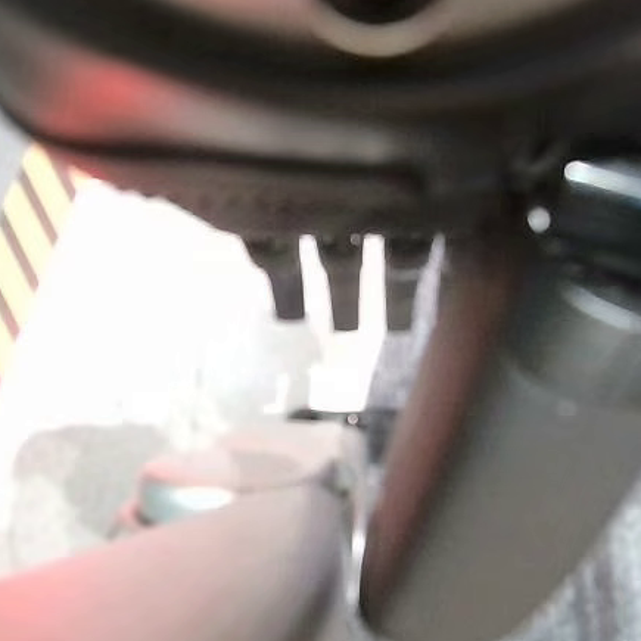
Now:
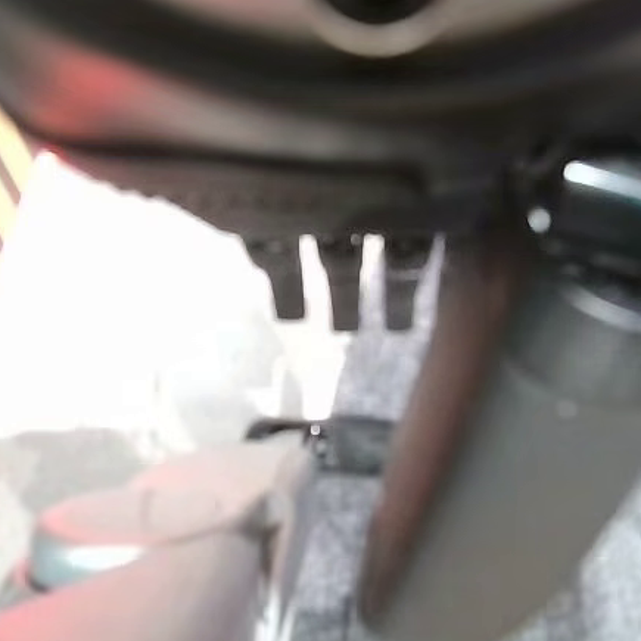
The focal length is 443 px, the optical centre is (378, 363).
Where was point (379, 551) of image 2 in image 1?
on the gripper
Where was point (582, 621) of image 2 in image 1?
[614, 618]
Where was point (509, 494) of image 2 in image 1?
on the gripper
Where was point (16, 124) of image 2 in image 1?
on the gripper
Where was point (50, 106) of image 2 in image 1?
on the gripper
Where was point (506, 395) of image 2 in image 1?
on the gripper
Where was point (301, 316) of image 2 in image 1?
on the gripper
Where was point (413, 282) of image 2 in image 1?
on the gripper
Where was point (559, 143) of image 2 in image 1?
on the gripper
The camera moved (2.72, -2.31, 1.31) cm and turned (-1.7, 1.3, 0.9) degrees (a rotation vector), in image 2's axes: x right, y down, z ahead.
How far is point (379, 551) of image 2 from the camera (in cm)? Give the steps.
Same point in image 1: it moves with the camera, so can't triangulate
Estimated depth ~ 8.3 cm
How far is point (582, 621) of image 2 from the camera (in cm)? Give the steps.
Same point in image 1: (614, 618)
Lens distortion: small
Corrected for the turn = (614, 618) rotated by (1.7, -1.3, -0.9) degrees = (601, 594)
Shift in y = 594 - 621 = -27 px
Pixels from centre = 594 - 363 = 231 px
Depth = (focal length * move down - pixels from centre * move ahead) / shift = (443 * (-2.31) - 231 * 1.31) / (-27) = (-1023.33 - 302.61) / (-27) = -1325.94 / (-27) = 49.1 cm
